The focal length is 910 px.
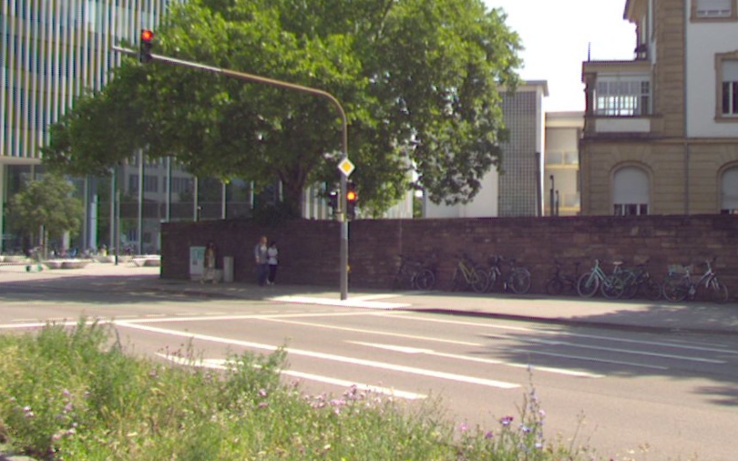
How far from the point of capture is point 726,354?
13798 mm

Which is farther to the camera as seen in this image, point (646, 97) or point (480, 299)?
point (646, 97)

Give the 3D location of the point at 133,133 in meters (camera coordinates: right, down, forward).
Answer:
(-8.57, -3.50, 34.37)

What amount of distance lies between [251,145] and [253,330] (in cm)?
1404

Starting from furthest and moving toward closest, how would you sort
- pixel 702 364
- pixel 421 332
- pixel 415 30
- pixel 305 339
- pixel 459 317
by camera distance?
pixel 415 30 → pixel 459 317 → pixel 421 332 → pixel 305 339 → pixel 702 364

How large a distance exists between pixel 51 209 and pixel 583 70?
1370 inches

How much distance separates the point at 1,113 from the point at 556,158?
1722 inches

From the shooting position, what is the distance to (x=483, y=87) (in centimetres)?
3212

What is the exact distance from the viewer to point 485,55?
110 feet

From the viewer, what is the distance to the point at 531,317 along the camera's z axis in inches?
782

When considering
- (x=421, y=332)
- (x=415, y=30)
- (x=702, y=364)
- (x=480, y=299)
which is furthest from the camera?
(x=415, y=30)

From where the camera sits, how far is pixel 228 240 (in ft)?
119

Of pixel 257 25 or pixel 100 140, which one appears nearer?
pixel 257 25

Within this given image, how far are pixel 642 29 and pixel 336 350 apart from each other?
39.8m

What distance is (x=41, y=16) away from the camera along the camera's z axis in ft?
251

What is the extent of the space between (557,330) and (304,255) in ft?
53.6

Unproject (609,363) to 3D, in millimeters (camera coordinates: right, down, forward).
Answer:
(3242, 1738, 11979)

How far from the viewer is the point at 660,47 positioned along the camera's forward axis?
3893 centimetres

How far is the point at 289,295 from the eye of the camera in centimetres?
2989

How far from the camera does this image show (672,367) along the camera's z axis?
464 inches

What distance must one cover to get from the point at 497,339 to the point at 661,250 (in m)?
9.98

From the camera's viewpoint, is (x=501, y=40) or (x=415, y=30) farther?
(x=501, y=40)

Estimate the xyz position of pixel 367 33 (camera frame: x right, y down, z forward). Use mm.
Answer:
(-10, -6530, 30925)
